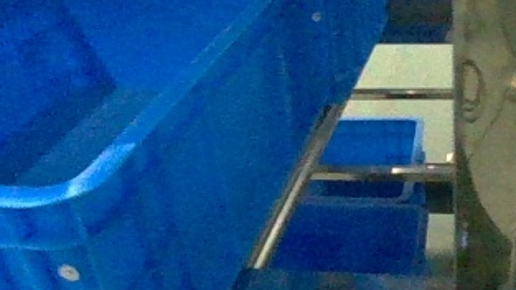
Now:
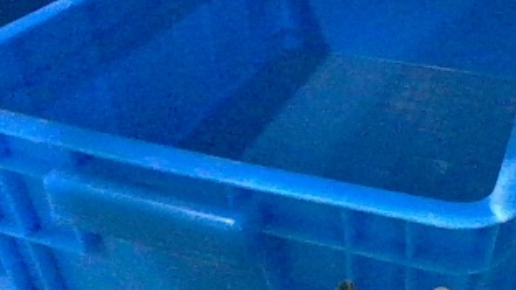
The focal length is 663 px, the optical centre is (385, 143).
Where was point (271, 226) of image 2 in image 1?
out of view
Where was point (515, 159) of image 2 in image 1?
[114, 146]
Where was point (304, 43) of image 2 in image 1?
[92, 81]
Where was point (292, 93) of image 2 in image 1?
[73, 127]
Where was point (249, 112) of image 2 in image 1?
[26, 150]
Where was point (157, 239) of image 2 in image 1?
out of view
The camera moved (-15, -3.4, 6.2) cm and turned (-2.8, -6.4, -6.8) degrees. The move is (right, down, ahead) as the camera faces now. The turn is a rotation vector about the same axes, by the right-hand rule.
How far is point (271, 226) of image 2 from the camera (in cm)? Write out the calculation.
Same point in image 1: out of view, so can't triangulate
Estimated depth ≈ 28.1 cm
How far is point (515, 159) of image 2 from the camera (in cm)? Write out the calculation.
Same point in image 1: (114, 146)
Lens distortion: small
Without the rotation = (114, 146) rotated by (2.8, 6.4, 6.8) degrees = (200, 87)
Disparity in x = 200 − 515 = -315 px
Pixels from centre = 200 − 385 = -185 px
Depth = (focal length × move right − pixels from centre × move ahead) / disparity = (663 × (-15) − (-185) × 6.2) / (-315) = (-9945 − (-1147)) / (-315) = -8798 / (-315) = 27.9 cm
